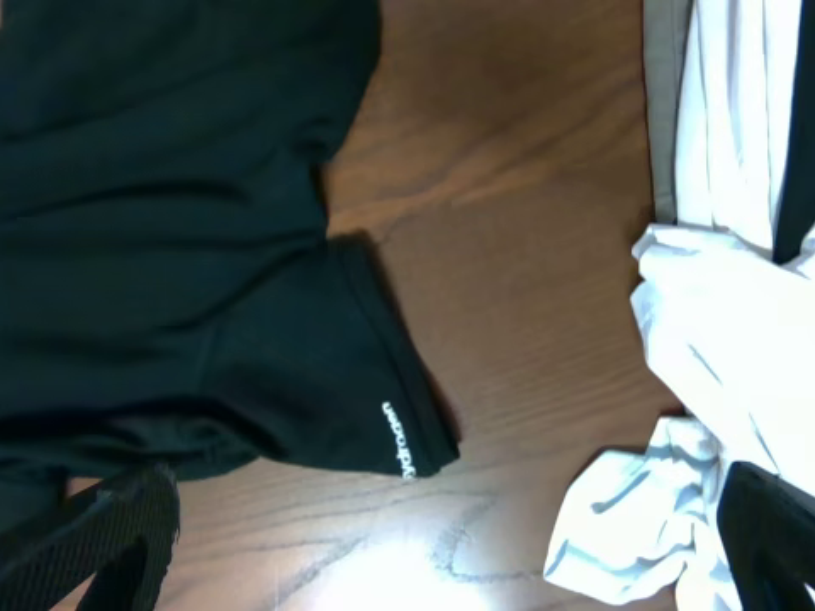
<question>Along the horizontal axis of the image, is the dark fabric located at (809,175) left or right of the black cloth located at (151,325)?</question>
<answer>Right.</answer>
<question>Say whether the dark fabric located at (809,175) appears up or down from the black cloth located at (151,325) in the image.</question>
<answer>Up.</answer>
